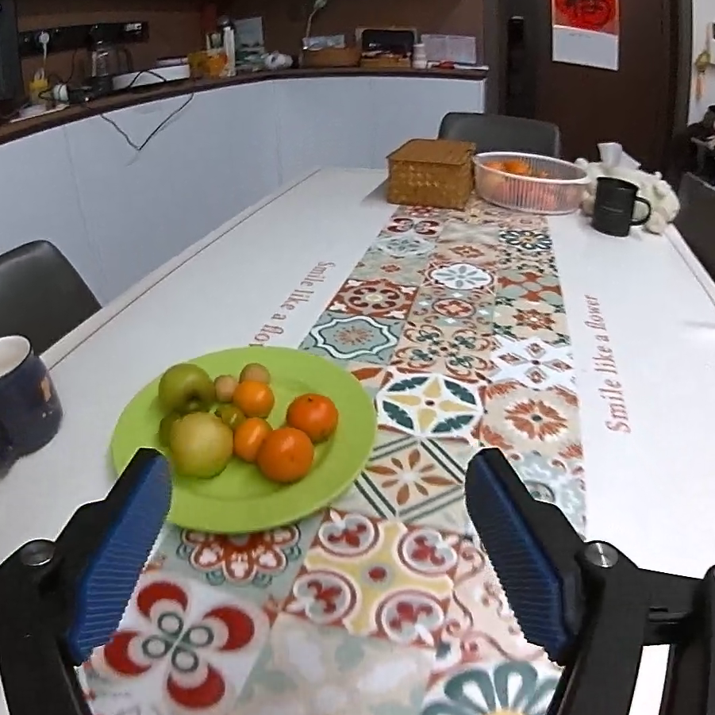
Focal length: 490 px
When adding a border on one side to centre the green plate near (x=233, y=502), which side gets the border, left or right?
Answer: left
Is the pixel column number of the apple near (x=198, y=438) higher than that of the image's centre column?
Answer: no
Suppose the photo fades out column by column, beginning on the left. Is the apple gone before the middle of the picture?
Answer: yes
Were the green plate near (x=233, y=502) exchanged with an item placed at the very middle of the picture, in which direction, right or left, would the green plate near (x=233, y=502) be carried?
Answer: right
